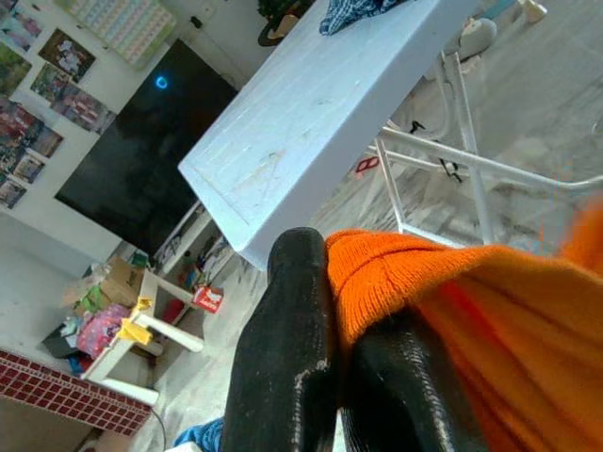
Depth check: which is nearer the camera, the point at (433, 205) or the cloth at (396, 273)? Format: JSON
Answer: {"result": "cloth at (396, 273)"}
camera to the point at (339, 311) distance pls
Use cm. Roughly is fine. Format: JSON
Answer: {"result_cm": 6}
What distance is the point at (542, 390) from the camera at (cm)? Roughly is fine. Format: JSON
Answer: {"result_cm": 9}
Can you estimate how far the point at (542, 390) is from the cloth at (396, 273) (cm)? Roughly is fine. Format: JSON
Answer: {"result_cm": 6}
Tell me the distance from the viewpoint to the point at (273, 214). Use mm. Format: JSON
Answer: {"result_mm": 400}
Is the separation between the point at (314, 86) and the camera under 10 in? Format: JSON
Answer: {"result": false}
